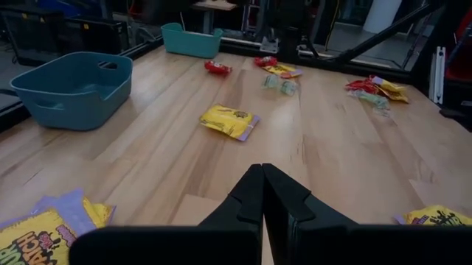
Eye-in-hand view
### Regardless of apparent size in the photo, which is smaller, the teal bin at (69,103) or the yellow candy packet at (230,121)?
The yellow candy packet

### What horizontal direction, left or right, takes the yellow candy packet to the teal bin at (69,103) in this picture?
Left

